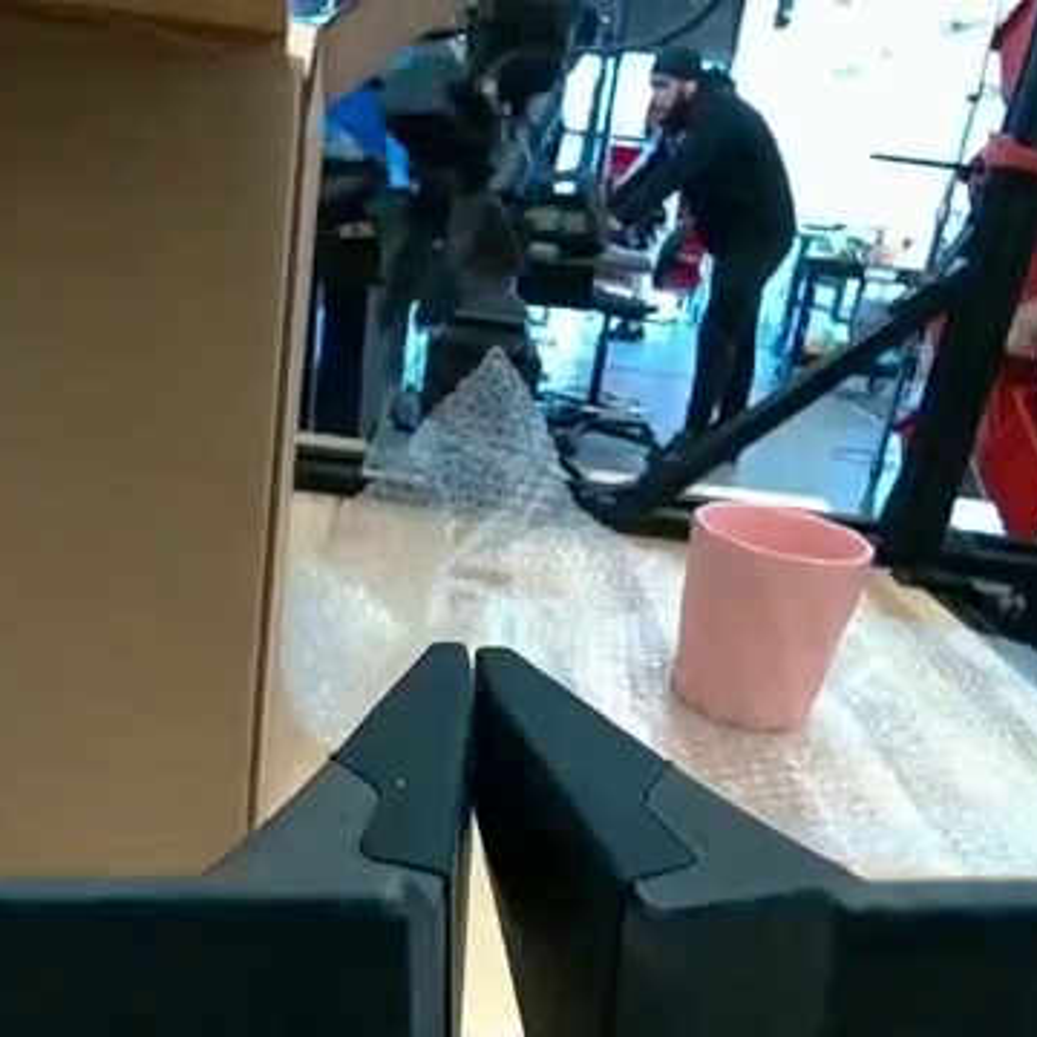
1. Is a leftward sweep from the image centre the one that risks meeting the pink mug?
no
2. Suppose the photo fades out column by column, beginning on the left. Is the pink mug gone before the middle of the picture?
no
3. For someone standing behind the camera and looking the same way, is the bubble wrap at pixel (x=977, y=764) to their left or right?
right
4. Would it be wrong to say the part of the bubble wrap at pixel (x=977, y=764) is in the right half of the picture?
no
